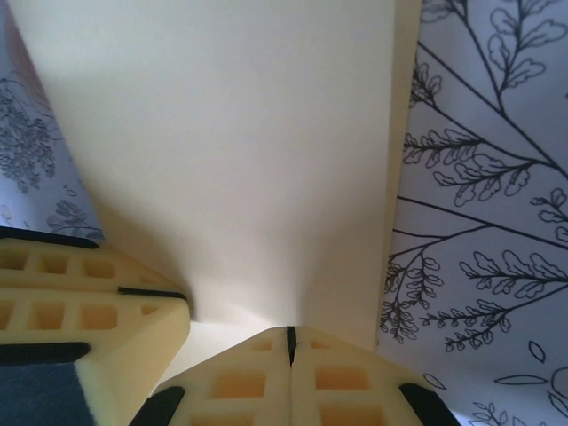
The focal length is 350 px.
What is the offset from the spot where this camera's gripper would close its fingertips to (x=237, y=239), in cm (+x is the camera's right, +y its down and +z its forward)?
(-1.5, -2.8, 0.6)

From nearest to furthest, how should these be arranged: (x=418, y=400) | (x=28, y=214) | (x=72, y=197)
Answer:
(x=418, y=400)
(x=72, y=197)
(x=28, y=214)

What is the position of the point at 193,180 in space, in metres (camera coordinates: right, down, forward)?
(-0.026, -0.009, 0.099)

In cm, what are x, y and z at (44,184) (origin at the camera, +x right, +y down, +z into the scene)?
(-10.0, -1.2, 14.1)

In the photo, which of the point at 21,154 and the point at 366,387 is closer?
the point at 366,387

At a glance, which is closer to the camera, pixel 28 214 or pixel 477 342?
pixel 477 342

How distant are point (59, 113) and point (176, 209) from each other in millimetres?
56

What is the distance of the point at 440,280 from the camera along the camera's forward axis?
7.5 cm

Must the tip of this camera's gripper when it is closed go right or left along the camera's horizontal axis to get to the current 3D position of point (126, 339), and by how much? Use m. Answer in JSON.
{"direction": "left", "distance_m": 0.043}

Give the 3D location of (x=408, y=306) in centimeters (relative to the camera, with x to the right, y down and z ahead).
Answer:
(2.8, 2.2, 8.1)

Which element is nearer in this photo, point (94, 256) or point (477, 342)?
point (477, 342)

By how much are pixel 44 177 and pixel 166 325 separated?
86mm

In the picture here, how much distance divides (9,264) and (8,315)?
0.026 meters

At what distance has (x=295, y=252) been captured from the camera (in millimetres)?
91

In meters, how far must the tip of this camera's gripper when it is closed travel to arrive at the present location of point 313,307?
0.012

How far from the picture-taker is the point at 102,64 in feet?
0.324

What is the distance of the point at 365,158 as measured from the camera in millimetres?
74

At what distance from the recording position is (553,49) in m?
0.055

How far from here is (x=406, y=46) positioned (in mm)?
64

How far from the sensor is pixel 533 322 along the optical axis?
6.9cm

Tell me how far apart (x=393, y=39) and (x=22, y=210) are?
0.567 ft

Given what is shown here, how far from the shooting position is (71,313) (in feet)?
0.294

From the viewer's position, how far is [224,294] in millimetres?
109

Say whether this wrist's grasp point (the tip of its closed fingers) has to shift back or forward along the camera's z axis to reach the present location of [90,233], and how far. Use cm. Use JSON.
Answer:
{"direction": "forward", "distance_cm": 4.3}

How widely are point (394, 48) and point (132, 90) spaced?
7.1cm

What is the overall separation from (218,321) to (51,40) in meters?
0.102

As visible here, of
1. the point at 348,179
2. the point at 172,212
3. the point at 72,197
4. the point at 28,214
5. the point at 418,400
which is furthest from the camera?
the point at 28,214
